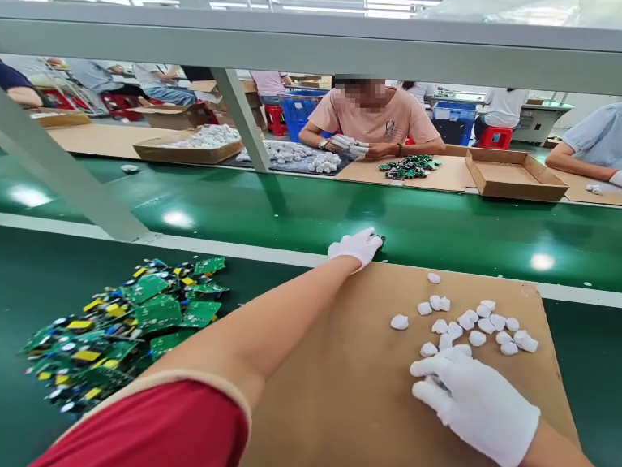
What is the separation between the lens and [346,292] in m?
0.455

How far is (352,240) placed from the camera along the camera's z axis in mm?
532

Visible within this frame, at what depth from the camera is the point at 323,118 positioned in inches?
44.51

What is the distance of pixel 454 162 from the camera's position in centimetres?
88.4

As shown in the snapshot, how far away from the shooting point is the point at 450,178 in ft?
2.430

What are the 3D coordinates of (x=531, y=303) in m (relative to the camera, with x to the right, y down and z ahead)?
(0.353, 0.163, 0.337)

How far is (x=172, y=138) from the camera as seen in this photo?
1.266 m

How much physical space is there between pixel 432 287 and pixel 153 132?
1.491 meters

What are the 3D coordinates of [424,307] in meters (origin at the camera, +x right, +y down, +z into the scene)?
(0.169, 0.155, 0.375)

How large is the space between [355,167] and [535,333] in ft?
2.699

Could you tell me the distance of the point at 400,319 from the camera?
14.62 inches

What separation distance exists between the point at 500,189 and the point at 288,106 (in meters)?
3.462

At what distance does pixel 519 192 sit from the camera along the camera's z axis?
56.4 centimetres

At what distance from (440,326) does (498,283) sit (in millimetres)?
157

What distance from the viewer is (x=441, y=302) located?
0.364m

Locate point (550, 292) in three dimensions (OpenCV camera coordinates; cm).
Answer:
(40.1, 14.6, 33.7)
